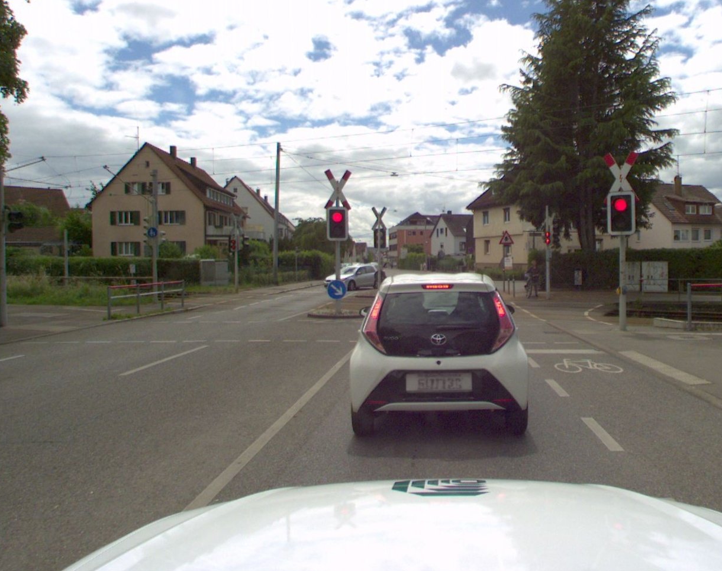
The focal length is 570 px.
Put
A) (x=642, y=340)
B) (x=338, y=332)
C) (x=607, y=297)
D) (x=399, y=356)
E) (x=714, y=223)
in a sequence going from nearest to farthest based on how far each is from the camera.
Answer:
(x=399, y=356) → (x=642, y=340) → (x=338, y=332) → (x=607, y=297) → (x=714, y=223)

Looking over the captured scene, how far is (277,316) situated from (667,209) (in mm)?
50070

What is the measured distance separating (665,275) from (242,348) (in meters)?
20.6

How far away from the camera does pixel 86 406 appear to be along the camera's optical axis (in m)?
6.91

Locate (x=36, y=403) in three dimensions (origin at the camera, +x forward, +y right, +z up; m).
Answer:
(7.20, -3.66, -1.33)

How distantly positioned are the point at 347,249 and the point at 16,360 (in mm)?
65070

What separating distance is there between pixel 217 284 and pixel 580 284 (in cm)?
2097

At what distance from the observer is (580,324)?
568 inches

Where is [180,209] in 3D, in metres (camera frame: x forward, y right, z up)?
(56.55, -16.56, 7.17)

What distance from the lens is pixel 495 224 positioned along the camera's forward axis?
175 feet

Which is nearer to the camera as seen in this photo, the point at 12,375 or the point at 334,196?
the point at 12,375

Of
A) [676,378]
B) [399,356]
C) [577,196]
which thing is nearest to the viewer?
[399,356]

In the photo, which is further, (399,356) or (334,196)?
(334,196)

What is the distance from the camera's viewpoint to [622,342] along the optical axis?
35.3 feet

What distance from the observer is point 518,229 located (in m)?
49.6

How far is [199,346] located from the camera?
11.6 metres

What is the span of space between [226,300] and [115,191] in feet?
116

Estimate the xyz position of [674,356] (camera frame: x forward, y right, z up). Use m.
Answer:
(8.78, 5.10, -1.14)

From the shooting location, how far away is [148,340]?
13095 mm

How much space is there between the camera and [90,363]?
10105 mm

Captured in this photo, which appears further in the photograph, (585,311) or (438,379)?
(585,311)

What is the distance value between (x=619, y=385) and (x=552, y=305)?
1547cm

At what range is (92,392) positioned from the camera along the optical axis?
7.66 meters
